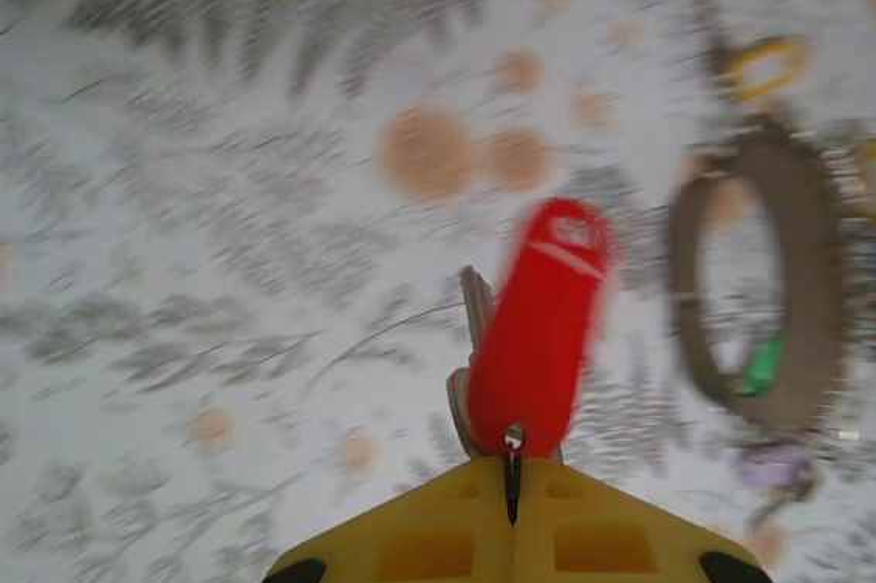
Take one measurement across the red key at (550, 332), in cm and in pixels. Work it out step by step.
Physical span ≈ 1.7 cm
Opposite edges: (494, 315), (588, 345)
Span in the image = sqrt((588 - 494)^2 + (345 - 315)^2) = 99 px
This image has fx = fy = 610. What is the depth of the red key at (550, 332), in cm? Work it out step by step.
Depth = focal length * physical span / span in the image = 610 * 1.7 / 99 = 10.5 cm
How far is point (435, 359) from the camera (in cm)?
26.5
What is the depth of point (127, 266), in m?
0.225
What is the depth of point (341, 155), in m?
0.248
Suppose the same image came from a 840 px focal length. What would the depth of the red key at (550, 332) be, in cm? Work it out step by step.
Depth = focal length * physical span / span in the image = 840 * 1.7 / 99 = 14.4 cm
